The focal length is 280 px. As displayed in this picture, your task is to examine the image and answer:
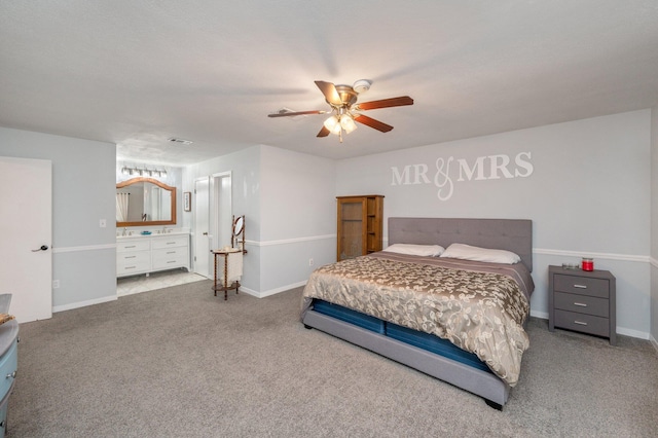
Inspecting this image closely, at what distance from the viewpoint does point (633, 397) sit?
2086mm

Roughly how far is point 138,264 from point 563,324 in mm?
6883

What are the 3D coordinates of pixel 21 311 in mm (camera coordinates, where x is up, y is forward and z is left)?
(-1147, 3510, 3839)

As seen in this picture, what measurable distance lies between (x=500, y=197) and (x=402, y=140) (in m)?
1.60

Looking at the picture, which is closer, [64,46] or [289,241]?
[64,46]

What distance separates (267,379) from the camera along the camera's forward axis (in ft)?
7.64

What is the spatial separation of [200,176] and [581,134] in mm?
6223

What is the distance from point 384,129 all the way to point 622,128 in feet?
9.05

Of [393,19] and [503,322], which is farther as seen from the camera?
[503,322]

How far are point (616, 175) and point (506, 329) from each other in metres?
2.59

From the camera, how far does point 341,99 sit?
89.0 inches

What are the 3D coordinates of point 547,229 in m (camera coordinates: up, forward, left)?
(-0.14, 3.58, -2.78)

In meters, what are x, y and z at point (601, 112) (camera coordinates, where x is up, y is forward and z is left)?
(1.16, 3.08, -2.99)

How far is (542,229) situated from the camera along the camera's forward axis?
142 inches

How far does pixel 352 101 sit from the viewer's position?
2.35 meters

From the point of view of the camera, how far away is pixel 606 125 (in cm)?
318

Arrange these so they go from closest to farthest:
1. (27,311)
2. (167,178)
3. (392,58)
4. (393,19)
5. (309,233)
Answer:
(393,19), (392,58), (27,311), (309,233), (167,178)

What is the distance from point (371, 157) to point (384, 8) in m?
3.87

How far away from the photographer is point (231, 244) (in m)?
4.96

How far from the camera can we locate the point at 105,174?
14.1 ft

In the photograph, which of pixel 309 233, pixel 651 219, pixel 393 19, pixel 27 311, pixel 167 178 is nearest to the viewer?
pixel 393 19

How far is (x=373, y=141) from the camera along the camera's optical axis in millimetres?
4312

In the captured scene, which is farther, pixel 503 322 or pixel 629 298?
pixel 629 298
